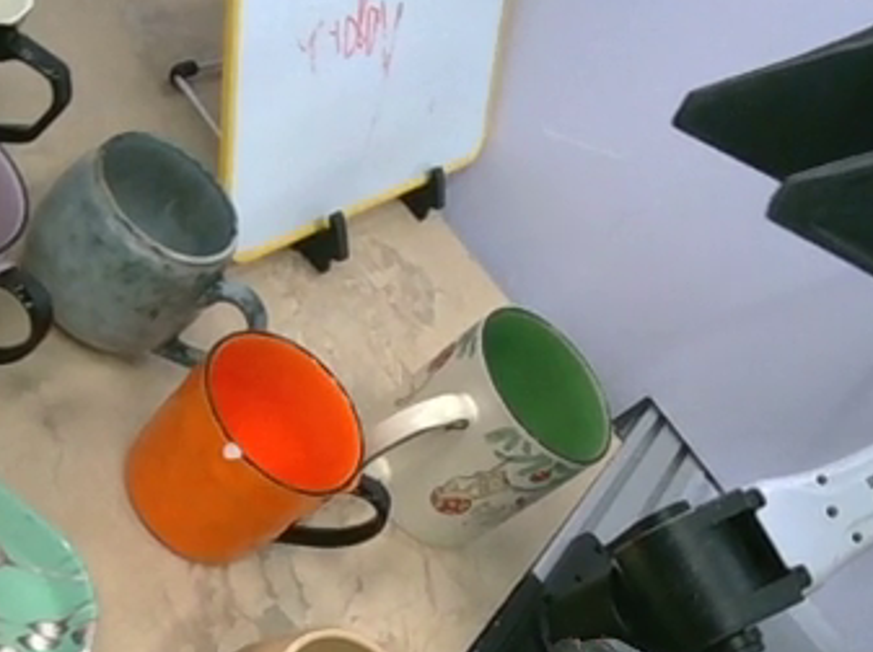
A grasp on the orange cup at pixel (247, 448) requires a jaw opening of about 11.6 cm.
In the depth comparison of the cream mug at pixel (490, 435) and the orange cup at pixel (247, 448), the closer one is the orange cup.
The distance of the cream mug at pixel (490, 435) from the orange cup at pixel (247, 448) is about 15.1 cm.
